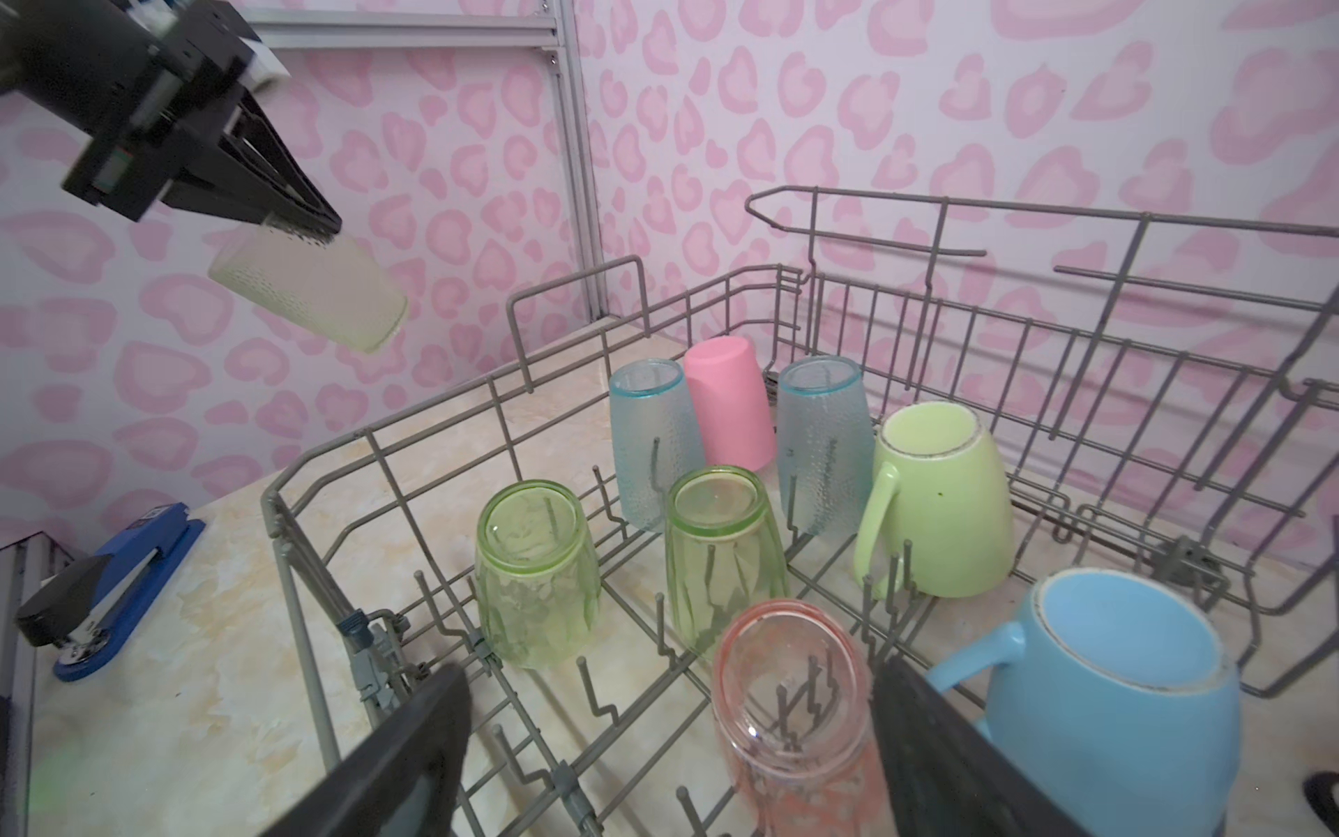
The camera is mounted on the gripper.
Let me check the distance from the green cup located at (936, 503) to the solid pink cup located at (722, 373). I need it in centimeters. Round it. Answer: Around 18 centimeters
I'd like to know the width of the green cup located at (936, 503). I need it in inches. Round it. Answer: Around 3 inches
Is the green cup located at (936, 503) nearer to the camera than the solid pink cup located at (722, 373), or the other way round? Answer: The green cup
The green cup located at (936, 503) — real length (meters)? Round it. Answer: Around 0.12 meters
